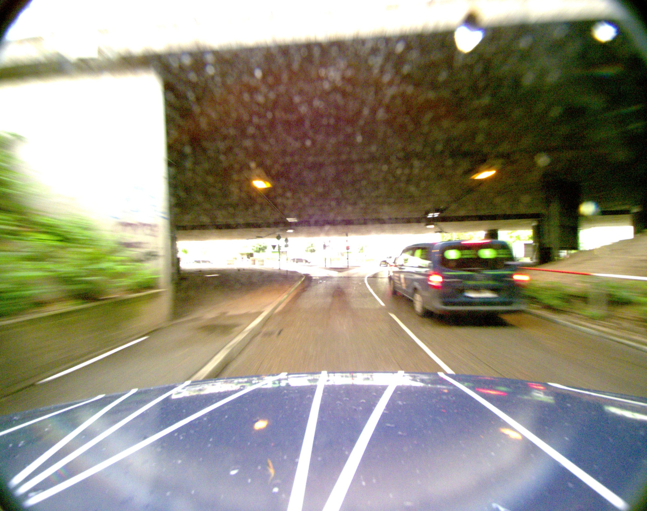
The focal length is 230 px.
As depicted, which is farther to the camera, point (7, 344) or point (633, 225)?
point (633, 225)

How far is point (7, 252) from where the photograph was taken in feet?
11.8

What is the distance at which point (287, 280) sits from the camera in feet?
48.3

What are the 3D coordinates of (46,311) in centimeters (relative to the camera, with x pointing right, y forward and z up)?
(-380, 310, -73)

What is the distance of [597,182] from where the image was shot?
940 cm

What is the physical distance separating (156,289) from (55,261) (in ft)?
5.18

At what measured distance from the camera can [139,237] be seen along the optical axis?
4.69 m

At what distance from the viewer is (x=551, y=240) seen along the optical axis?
336 inches

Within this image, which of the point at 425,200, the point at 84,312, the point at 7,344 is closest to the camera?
the point at 7,344

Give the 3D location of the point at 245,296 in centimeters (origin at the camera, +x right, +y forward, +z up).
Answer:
(-318, 916, -154)

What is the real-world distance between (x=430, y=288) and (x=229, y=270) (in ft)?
79.1

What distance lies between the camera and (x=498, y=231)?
29.5 m

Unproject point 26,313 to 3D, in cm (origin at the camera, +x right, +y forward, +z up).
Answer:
(-390, 298, -72)

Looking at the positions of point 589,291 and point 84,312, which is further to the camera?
point 589,291

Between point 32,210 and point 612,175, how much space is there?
57.3ft

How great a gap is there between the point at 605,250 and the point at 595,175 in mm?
3206

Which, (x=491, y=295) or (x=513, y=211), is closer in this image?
(x=491, y=295)

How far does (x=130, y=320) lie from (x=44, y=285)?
122 centimetres

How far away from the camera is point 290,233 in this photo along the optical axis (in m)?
26.6

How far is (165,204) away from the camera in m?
5.01

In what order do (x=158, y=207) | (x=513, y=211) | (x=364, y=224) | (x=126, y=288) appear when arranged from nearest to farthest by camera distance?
1. (x=126, y=288)
2. (x=158, y=207)
3. (x=513, y=211)
4. (x=364, y=224)

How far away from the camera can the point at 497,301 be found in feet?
14.8

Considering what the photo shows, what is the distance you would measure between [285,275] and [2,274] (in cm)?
1637
